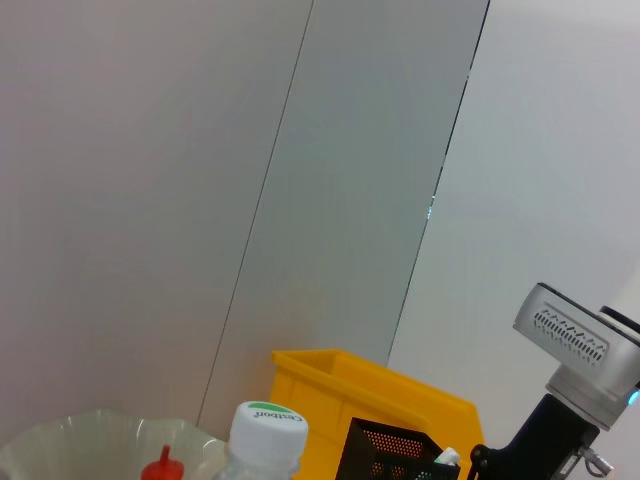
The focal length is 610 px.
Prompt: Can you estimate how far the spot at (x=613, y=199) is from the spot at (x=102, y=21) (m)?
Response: I'd say 0.712 m.

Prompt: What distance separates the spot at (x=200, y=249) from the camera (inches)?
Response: Somewhere near 22.8 in.

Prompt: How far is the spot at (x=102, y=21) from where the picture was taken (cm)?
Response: Roughly 44.6 cm.

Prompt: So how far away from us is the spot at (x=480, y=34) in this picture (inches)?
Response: About 37.9 in from the camera.

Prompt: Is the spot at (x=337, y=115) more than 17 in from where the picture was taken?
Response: Yes.

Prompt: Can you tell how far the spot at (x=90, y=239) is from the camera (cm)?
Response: 48.0 cm or so.

